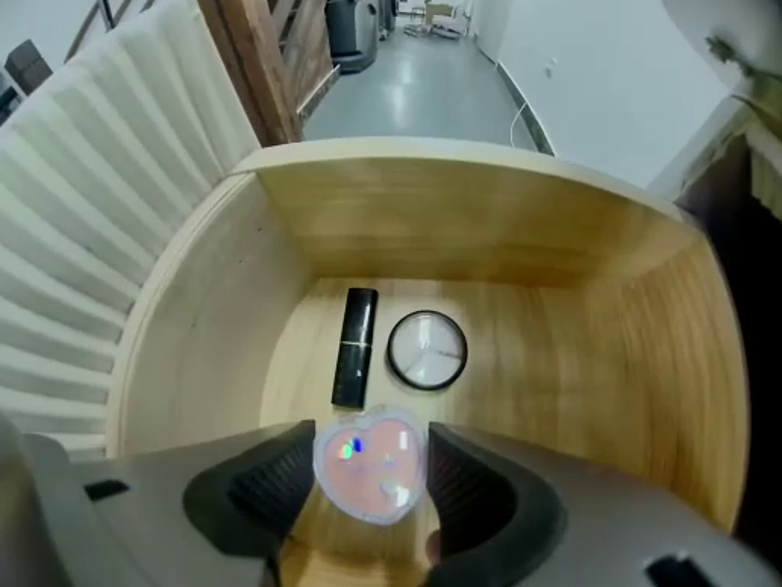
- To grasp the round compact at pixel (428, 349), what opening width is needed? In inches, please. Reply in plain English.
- The round compact at pixel (428, 349) measures 2.0 in across.
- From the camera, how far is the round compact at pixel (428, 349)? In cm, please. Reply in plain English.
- From the viewpoint of this photo, the round compact at pixel (428, 349) is 14.5 cm away.
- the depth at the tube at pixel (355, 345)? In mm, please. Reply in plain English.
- Seen from the camera, the tube at pixel (355, 345) lies at a depth of 146 mm.
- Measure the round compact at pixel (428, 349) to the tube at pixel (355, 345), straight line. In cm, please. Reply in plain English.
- A string stretched from the round compact at pixel (428, 349) to the tube at pixel (355, 345) would measure 4.7 cm.
